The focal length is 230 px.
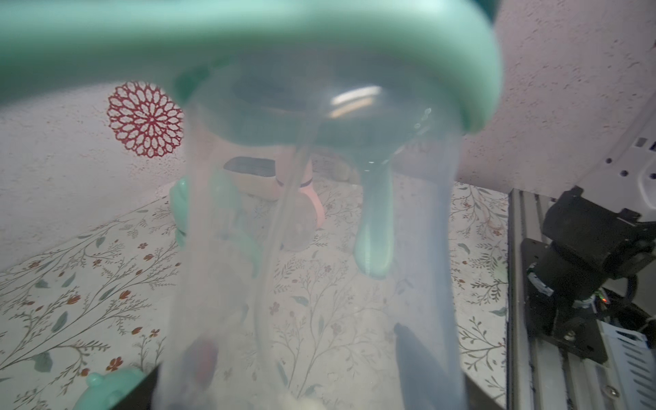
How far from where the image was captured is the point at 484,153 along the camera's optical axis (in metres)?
0.578

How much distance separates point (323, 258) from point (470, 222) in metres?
0.331

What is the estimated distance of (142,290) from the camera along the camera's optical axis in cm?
36.2

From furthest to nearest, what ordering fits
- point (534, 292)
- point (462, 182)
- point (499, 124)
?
point (462, 182) > point (499, 124) > point (534, 292)

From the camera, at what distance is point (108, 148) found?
50.4cm

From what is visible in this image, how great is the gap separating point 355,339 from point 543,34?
62.9 cm

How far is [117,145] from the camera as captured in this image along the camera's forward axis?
516 mm

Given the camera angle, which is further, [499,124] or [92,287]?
[499,124]

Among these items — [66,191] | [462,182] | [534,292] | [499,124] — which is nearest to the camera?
[534,292]

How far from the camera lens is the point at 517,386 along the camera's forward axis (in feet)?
0.830

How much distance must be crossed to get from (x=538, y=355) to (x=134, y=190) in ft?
2.597

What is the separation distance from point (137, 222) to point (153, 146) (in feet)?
0.622

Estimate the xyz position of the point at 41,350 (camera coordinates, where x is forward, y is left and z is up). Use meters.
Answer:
(0.291, 0.346, -0.178)

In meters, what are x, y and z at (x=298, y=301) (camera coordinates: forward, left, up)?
(0.344, 0.021, -0.140)

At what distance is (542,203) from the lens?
1.704ft

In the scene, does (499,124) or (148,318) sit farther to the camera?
(499,124)

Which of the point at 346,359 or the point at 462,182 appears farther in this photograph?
the point at 462,182

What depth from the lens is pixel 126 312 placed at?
0.332 meters

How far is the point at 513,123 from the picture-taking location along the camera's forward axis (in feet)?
1.716

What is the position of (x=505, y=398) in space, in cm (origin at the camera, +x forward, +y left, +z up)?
(24.5, -20.7, -19.6)

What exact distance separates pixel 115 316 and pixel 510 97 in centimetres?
82.8

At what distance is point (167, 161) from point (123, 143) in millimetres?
100

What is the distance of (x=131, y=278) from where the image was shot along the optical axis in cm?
38.2
